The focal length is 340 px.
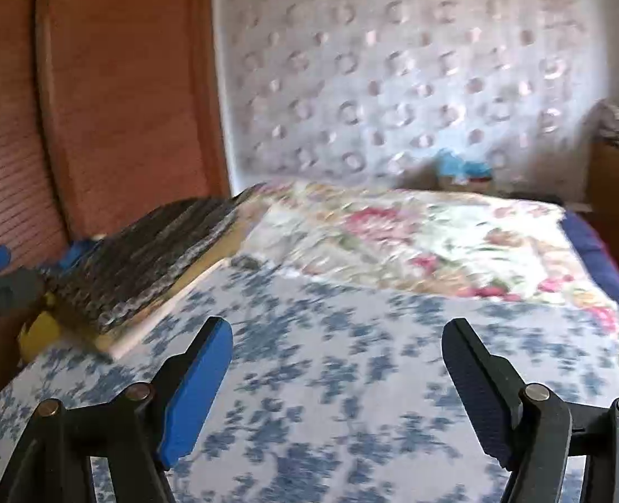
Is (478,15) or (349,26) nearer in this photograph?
(478,15)

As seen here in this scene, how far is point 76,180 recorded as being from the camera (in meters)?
0.825

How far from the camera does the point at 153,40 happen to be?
3.191ft

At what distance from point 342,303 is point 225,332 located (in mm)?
378

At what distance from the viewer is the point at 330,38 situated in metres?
1.810

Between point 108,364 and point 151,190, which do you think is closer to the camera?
point 108,364

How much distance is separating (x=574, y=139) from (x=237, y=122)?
88.23 inches

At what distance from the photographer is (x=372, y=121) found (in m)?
1.993

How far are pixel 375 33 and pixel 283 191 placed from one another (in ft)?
3.678

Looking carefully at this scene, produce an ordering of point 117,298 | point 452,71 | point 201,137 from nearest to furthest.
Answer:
1. point 117,298
2. point 201,137
3. point 452,71

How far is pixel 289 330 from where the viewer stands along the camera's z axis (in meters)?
0.447

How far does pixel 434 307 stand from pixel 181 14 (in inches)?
53.22

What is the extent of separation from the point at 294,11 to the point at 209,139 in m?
1.118

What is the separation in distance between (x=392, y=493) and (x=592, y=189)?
2177 mm

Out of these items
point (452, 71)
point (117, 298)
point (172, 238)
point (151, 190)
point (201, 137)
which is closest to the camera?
point (117, 298)

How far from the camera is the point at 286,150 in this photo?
7.467ft

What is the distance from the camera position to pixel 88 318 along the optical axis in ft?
1.316

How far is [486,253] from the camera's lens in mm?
1042

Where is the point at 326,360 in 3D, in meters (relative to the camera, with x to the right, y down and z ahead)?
(0.019, 0.130, 0.399)

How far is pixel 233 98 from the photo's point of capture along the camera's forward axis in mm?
2210

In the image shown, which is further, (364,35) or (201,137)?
(364,35)

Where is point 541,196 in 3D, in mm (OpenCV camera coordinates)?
(1419, -324, 1758)

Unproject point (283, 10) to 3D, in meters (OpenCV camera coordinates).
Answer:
(-0.192, -1.509, 1.797)
